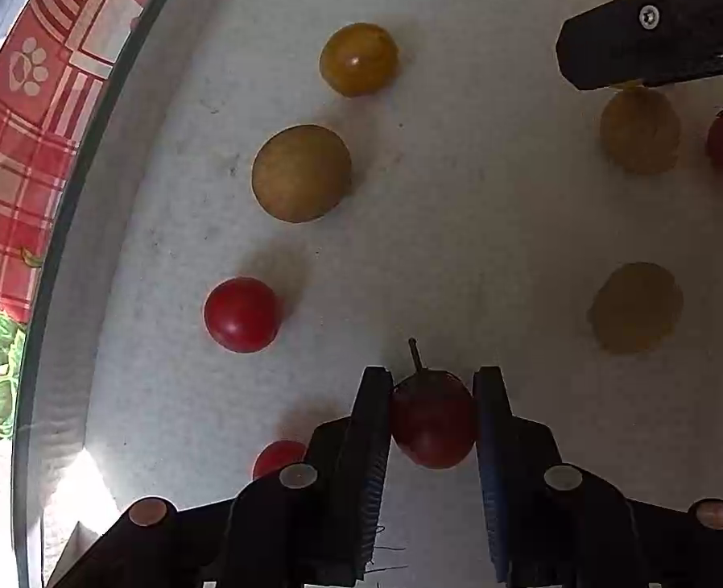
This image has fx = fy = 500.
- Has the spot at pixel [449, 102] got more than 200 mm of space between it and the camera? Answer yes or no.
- No.
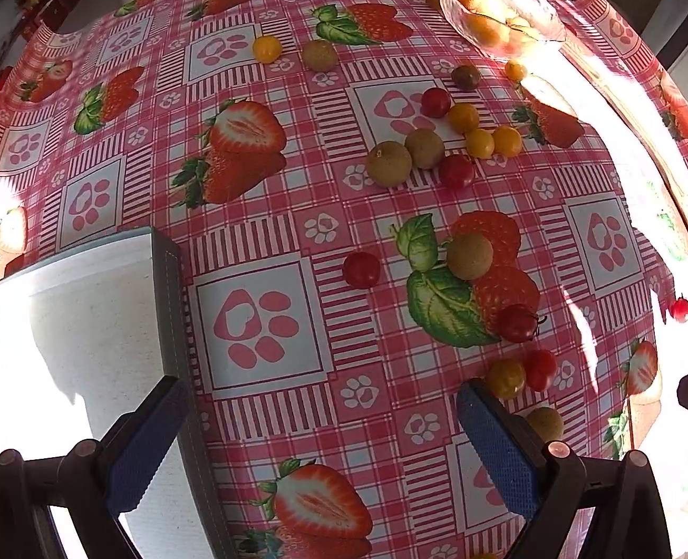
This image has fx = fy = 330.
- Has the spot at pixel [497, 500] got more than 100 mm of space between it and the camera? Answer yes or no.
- Yes.
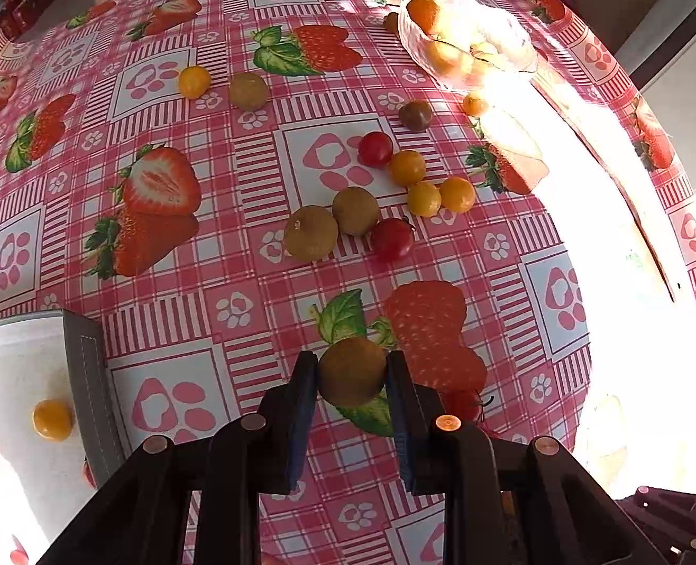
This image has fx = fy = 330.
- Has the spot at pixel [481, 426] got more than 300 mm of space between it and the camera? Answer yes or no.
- No.
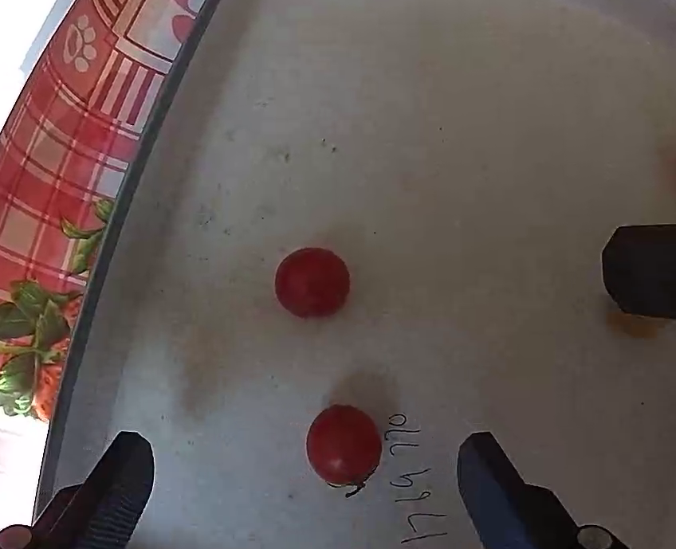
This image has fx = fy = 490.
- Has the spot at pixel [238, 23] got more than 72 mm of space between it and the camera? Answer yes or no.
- Yes.
